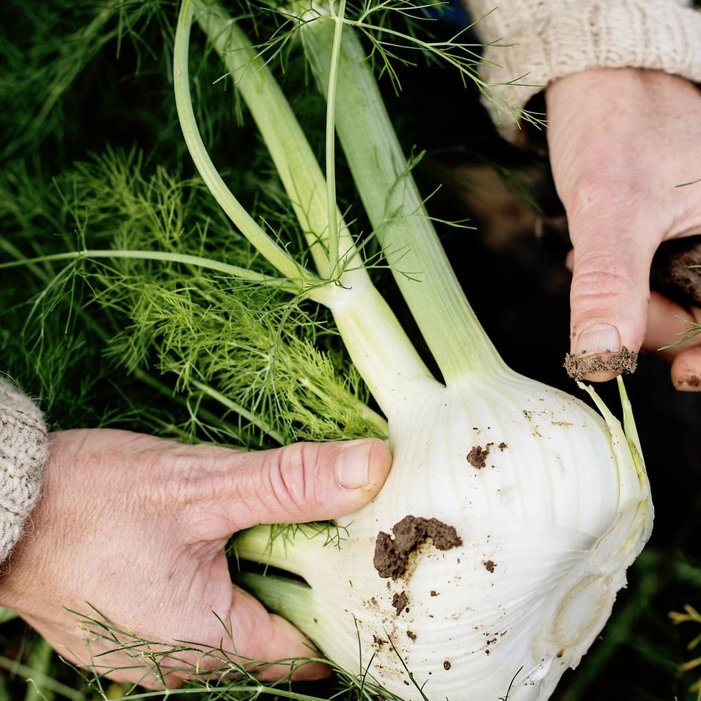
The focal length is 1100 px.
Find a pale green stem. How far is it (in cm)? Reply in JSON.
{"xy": [395, 204], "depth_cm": 42.4}
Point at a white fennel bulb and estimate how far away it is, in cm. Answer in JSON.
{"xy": [472, 553], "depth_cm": 37.1}
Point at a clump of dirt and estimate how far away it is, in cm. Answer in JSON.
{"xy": [411, 543], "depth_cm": 37.5}
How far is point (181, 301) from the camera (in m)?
0.436
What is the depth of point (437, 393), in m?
0.404
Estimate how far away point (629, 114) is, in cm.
44.6
